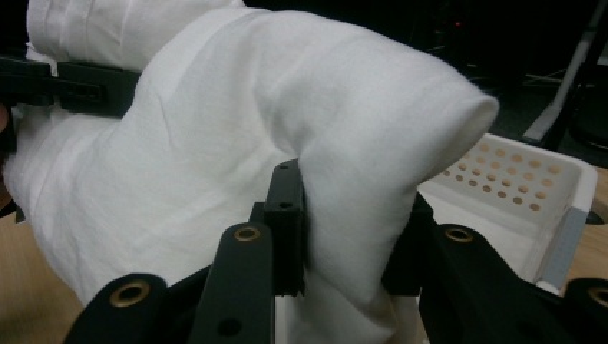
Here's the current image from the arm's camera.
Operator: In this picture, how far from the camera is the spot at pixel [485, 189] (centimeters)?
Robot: 33.5 cm
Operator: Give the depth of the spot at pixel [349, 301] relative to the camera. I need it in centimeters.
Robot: 8.1 cm
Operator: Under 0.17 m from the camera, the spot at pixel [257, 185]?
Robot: yes
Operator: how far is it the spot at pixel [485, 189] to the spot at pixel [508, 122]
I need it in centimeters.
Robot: 145.8 cm
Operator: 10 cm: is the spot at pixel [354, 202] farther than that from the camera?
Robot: no
